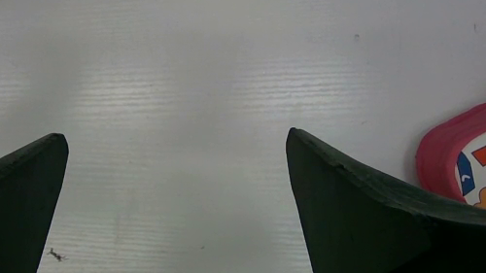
1. Side offset from my fingertips to the red-strapped printed flip-flop located at (x=457, y=152)?
Right by 18.3 centimeters.
2. After going 9 centimeters forward, am I still short of the red-strapped printed flip-flop located at (x=457, y=152)?
No.
